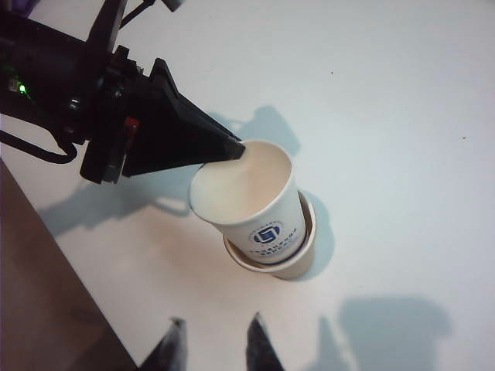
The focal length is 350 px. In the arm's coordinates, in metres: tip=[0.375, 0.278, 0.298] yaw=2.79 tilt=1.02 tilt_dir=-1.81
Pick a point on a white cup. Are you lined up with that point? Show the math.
White cup: pixel (246, 196)
Going straight down, the gripper lands at: (291, 348)
Gap right in the picture ≈ -0.022 m
Gap up in the picture ≈ 0.097 m
Picture right, in the arm's axes = (cos(yaw), sin(yaw)) = (cos(2.79), sin(2.79)) = (-0.939, 0.344)
Picture up, in the arm's axes = (-sin(yaw), cos(yaw)) = (-0.344, -0.939)
Move = gap right * picture right + gap up * picture up = -0.022 * (-0.939, 0.344) + 0.097 * (-0.344, -0.939) = (-0.013, -0.099) m
Goal = tip + move = (0.375, 0.278) + (-0.013, -0.099) = (0.362, 0.179) m
Length of the move = sqrt((-0.013)^2 + (-0.099)^2) = 0.100 m
Lined up (within 0.02 m)? 0.100 >= 0.02, so no
